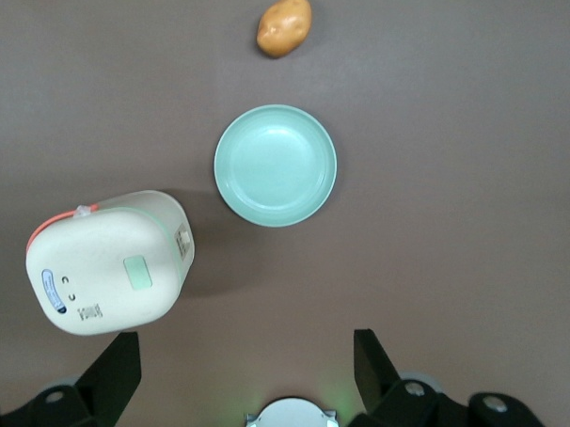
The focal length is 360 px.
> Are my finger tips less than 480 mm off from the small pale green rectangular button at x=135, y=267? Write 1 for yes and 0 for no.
1
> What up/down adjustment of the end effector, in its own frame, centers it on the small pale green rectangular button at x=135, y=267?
68 mm down
